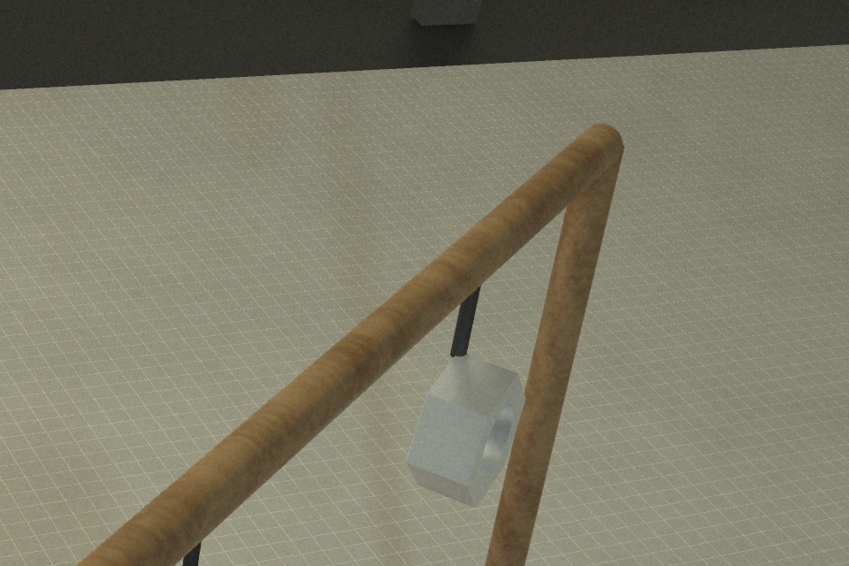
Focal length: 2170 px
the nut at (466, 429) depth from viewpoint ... 430 mm
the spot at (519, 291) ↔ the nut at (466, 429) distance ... 479 mm
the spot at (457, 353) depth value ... 441 mm
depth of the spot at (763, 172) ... 1060 mm
